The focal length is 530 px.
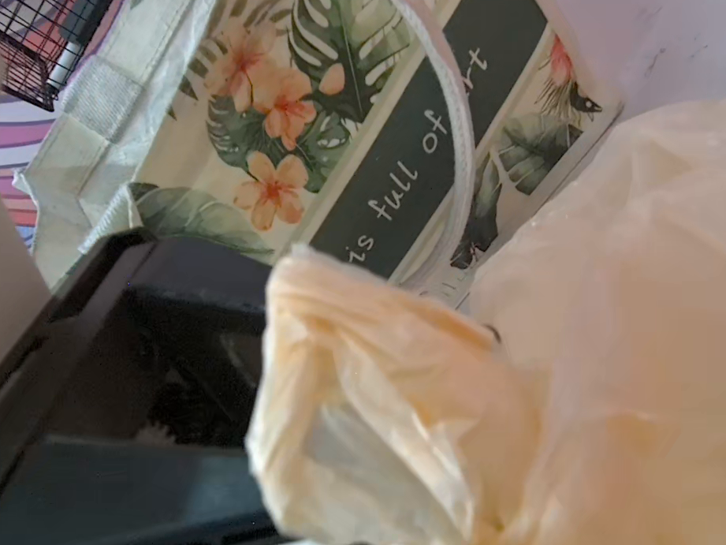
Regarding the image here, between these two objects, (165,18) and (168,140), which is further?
(165,18)

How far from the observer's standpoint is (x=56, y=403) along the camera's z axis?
0.100 m

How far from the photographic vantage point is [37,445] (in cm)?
9.0

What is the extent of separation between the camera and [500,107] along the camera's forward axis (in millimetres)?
328

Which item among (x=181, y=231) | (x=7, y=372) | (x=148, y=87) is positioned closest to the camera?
(x=7, y=372)

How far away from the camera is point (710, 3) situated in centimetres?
35.0

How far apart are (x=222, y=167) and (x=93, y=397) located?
0.185m

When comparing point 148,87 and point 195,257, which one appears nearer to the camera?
point 195,257

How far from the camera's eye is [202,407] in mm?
138

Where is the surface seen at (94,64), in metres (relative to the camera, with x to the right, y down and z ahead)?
(-0.165, -0.118, 0.353)

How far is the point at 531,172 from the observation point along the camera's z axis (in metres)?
0.373

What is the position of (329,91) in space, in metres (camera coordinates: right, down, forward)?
(-0.016, -0.087, 0.289)

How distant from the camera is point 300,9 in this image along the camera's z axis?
26.5cm

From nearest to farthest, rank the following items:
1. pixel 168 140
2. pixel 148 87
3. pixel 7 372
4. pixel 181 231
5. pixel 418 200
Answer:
pixel 7 372
pixel 168 140
pixel 181 231
pixel 418 200
pixel 148 87

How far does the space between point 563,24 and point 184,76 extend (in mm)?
229

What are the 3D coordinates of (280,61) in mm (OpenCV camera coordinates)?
(-39, -94, 272)

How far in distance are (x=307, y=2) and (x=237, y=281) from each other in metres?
0.191

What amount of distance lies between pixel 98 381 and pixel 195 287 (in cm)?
2.6

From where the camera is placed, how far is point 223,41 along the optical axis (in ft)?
0.804

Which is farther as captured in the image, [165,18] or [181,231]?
[165,18]

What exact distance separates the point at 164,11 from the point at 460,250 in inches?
9.34

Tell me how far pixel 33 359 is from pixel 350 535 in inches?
3.01

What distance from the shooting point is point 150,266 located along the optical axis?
123 mm
